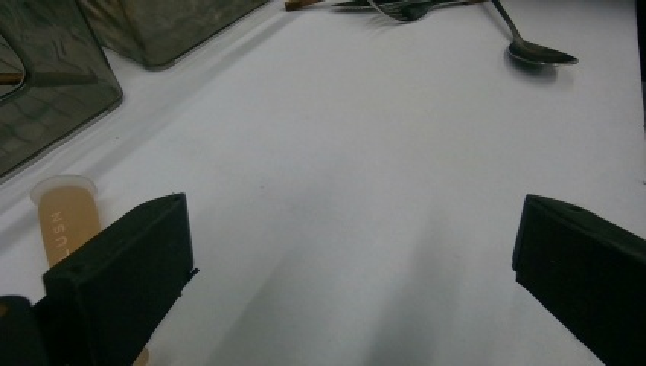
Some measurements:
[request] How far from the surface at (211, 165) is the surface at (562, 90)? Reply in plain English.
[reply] Estimated: 22.2 centimetres.
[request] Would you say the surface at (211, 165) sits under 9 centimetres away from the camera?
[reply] No.
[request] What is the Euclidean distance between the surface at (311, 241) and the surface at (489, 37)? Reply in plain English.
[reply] Somewhere around 21.8 centimetres.
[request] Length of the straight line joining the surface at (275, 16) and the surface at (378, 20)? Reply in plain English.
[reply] That's roughly 7.8 centimetres.
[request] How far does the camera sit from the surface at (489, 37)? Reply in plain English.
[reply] That's 24.8 centimetres.
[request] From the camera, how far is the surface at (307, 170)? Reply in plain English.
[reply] 15.9 centimetres from the camera.
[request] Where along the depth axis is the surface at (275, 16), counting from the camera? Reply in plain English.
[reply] 24.3 centimetres.
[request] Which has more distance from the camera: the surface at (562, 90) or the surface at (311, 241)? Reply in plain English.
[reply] The surface at (562, 90) is deeper.
